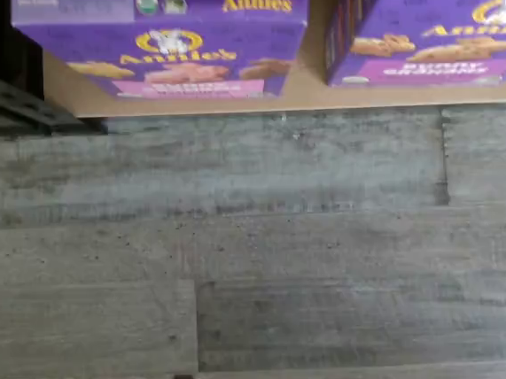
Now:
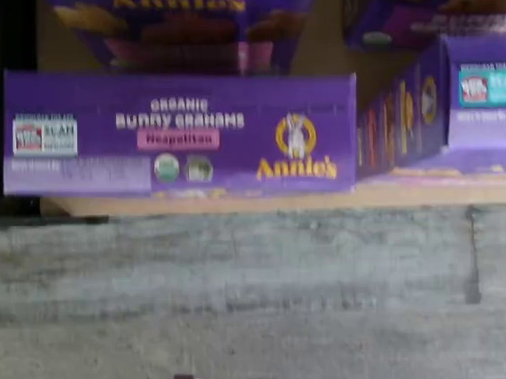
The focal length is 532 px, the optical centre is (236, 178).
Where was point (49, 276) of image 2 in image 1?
[53, 182]
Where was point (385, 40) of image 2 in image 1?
out of view
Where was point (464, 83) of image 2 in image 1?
out of view
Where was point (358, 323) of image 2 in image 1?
[336, 223]
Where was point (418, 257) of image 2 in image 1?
[392, 163]
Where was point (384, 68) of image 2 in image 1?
out of view
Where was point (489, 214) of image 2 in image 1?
[459, 124]
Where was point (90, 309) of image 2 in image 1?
[92, 212]
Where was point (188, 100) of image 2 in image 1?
out of view
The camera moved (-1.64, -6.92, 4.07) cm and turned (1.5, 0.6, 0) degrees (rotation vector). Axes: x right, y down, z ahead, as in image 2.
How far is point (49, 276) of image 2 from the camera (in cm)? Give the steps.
Match in image 1: (53, 182)
Lens distortion: small
Corrected for the turn = (53, 182) rotated by (-1.5, -0.6, 0) degrees = (47, 196)
Parallax in y = 196 − 276 = -80 px
Pixels from centre = 196 − 178 = 18 px
Depth = (focal length × move down − pixels from centre × move ahead) ÷ parallax = (532 × (-6.92) − 18 × 4.07) ÷ (-80) = (-3681.44 − 73.26) ÷ (-80) = -3754.7 ÷ (-80) = 46.9 cm
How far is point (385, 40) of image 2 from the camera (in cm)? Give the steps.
Match in image 1: out of view, so can't triangulate
Estimated depth ≈ 39.6 cm
